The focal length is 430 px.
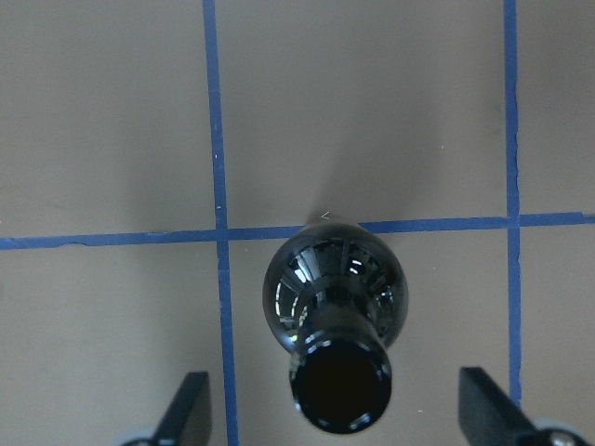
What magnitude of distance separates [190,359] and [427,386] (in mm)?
206

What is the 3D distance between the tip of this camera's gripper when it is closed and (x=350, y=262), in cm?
5.6

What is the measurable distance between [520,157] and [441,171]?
0.209ft

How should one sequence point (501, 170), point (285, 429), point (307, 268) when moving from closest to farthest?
1. point (307, 268)
2. point (501, 170)
3. point (285, 429)

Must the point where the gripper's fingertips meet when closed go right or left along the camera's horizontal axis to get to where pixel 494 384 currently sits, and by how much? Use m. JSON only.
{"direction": "right", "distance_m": 0.048}

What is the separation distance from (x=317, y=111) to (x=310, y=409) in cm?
28.2

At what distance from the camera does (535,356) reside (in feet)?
1.17

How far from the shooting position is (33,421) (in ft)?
1.29

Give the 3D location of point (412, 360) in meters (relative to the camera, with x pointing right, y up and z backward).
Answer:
(0.092, -0.119, -0.364)

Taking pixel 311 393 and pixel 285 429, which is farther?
pixel 285 429

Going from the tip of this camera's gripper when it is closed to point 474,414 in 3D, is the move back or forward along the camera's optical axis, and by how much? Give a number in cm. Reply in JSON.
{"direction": "back", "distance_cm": 2.3}

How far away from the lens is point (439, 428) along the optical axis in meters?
0.36

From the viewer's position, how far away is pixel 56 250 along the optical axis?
1.254 feet

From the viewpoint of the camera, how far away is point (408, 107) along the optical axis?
0.35m

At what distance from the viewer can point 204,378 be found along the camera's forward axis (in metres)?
0.15

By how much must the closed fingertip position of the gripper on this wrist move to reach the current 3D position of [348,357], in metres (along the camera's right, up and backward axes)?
(0.001, 0.023, 0.045)

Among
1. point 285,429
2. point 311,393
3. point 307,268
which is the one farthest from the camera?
point 285,429

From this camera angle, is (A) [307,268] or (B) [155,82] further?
(B) [155,82]

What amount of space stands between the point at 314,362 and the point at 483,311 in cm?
28.6

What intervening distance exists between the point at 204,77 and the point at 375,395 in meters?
0.32

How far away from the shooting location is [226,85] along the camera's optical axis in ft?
1.19

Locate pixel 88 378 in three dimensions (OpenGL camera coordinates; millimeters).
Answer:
(-193, -143, -387)

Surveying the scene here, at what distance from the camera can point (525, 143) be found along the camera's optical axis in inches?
13.67

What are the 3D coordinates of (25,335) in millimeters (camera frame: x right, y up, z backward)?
(-253, -105, -389)

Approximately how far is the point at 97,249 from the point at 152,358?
0.355 feet

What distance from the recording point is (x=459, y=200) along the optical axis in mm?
354

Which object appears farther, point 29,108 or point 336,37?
point 29,108
